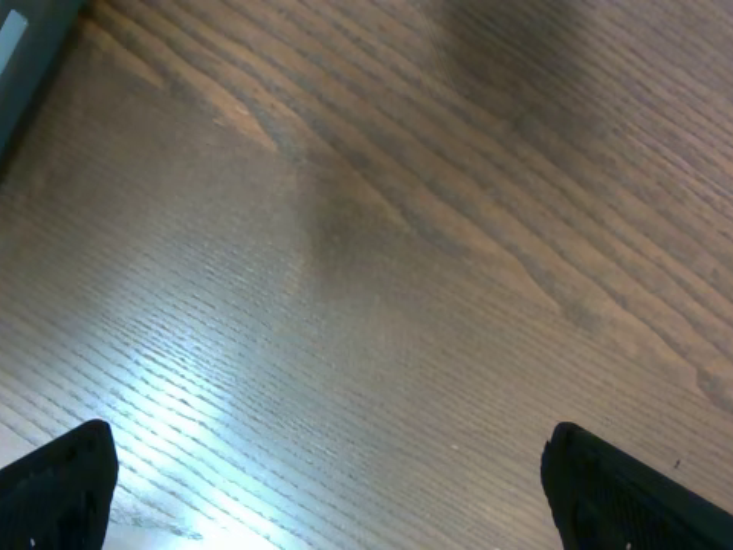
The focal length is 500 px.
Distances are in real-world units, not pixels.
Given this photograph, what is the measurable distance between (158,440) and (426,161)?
189 mm

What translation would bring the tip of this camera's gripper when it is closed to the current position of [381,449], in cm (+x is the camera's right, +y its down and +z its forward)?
(1.6, 5.3, 15.4)

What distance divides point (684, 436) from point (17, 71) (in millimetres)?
358

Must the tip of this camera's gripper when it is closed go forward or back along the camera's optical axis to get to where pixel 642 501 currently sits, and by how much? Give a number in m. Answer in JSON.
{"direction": "back", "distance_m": 0.025}

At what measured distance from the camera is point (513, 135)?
0.818ft

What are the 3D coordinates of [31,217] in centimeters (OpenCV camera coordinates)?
(-15.9, -2.7, 22.2)

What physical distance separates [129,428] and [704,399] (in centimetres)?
29.2

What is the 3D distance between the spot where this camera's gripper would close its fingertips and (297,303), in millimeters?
149

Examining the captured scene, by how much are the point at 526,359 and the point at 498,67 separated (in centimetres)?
14.5

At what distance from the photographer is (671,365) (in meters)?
0.265

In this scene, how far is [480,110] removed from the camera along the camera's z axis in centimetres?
24.6

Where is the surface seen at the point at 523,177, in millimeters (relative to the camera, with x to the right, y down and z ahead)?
(76, -48, 251)

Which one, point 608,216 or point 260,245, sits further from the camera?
point 608,216

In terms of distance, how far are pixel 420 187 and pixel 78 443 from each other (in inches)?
7.66

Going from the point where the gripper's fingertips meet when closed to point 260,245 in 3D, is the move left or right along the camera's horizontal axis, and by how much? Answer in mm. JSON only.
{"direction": "left", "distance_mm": 43}

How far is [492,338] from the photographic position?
0.829 feet

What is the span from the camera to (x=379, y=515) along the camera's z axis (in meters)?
0.250

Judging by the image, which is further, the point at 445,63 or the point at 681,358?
the point at 681,358

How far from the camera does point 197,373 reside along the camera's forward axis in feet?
0.773

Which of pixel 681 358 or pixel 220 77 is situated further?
pixel 681 358

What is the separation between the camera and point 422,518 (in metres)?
0.253

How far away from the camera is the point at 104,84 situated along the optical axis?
223 millimetres

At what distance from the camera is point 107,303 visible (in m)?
0.228

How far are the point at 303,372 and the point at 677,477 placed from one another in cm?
20.2

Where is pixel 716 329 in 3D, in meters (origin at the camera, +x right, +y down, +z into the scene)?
(0.179, 0.028, 0.267)
